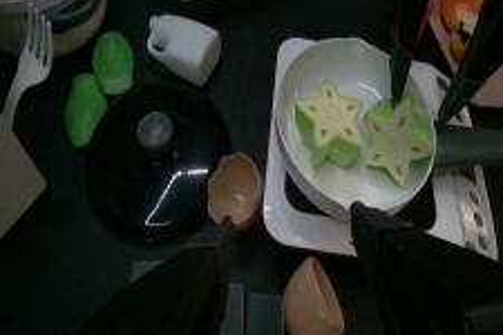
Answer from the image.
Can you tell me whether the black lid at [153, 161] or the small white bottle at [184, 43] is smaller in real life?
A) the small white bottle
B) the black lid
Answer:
A
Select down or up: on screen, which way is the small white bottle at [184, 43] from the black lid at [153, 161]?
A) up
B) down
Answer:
A
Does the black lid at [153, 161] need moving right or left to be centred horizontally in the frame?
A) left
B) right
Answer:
B
